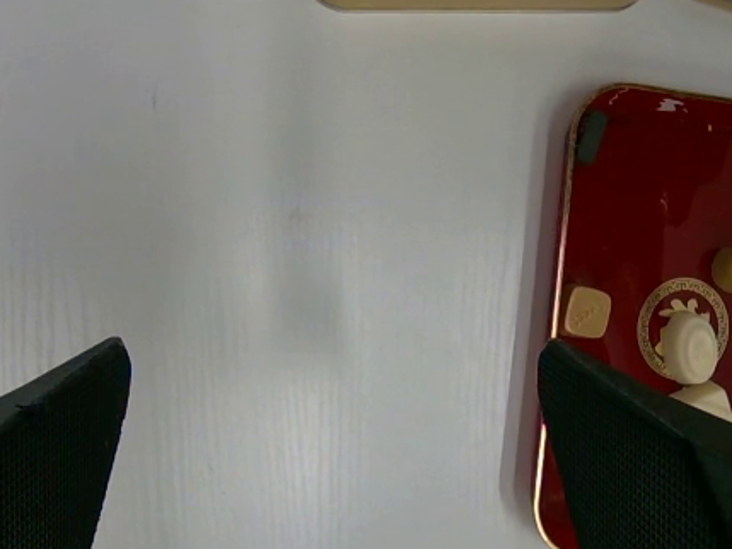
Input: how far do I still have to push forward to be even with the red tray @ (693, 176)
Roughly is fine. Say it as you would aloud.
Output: Nineteen centimetres.
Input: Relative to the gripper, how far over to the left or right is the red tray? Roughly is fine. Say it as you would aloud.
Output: Right: nineteen centimetres.
